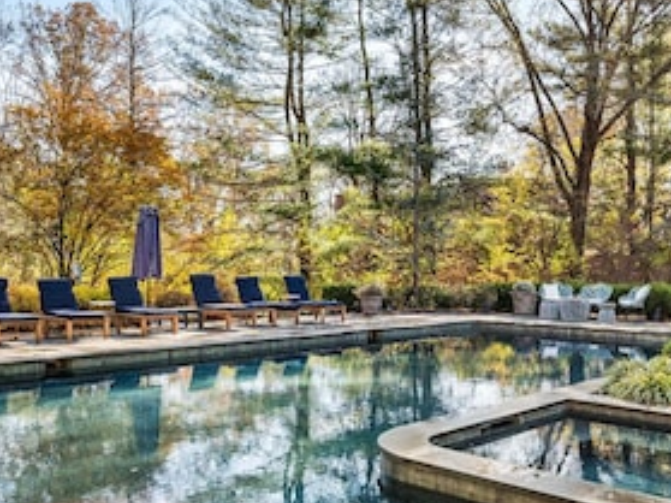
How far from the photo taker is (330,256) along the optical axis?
17.1 metres

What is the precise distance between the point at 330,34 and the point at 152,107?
456cm

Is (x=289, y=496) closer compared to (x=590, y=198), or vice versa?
(x=289, y=496)

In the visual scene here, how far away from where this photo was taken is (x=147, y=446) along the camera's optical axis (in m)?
5.62

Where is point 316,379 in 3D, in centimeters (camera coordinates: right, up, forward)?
(-21, -158, 856)

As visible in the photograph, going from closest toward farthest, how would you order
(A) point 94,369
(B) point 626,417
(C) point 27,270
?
(B) point 626,417
(A) point 94,369
(C) point 27,270

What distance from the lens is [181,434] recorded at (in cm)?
598

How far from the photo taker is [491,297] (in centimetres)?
1565

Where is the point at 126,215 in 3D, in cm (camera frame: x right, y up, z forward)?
(-403, 68, 1412)

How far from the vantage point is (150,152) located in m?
13.7

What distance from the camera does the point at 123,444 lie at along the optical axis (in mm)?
5715

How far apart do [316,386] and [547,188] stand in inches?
477

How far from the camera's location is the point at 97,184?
13512mm

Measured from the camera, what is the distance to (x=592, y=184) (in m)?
18.2

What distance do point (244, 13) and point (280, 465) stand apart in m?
13.6

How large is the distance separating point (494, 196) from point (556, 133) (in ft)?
10.1

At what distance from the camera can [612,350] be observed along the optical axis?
10.8 m

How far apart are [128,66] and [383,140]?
19.5 feet

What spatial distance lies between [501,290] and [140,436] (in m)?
11.3

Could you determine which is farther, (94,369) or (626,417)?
(94,369)

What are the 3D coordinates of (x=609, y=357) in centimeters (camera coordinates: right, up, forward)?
(415, -160, 1006)

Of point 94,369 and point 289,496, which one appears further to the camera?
point 94,369

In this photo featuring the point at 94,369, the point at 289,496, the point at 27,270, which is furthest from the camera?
the point at 27,270
